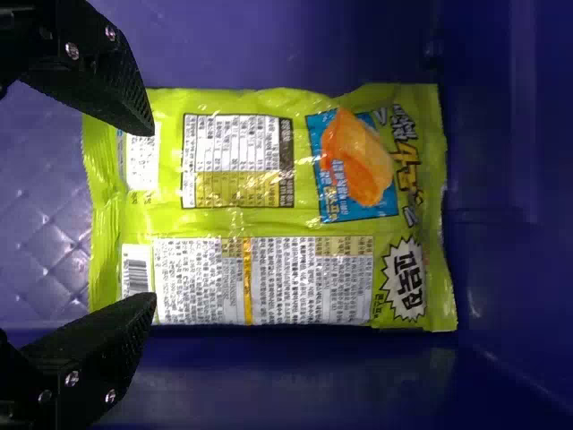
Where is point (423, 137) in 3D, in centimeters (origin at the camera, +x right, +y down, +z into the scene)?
(8.8, -5.0, 23.3)

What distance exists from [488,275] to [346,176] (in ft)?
0.337

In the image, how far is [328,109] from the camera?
0.218 meters

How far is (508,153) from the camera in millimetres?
191

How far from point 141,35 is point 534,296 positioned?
0.296 metres

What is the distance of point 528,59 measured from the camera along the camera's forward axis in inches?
6.99

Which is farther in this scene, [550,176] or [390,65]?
[390,65]

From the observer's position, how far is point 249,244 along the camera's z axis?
0.687 ft

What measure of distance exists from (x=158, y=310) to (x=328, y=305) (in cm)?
10.2

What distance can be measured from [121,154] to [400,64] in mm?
203

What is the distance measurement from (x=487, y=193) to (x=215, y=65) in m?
0.201

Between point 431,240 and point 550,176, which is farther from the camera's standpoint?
point 431,240

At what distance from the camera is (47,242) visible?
247mm

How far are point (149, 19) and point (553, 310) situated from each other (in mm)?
305

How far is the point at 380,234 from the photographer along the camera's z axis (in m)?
0.215

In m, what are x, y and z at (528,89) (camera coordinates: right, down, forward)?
(0.120, -0.063, 0.177)

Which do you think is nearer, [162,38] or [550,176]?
[550,176]

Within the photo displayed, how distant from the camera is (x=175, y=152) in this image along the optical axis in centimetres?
20.8

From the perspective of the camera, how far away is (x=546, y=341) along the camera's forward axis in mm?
167

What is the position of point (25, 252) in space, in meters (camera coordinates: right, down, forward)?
(-0.187, 0.028, 0.246)

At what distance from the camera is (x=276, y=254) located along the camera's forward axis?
0.211 metres
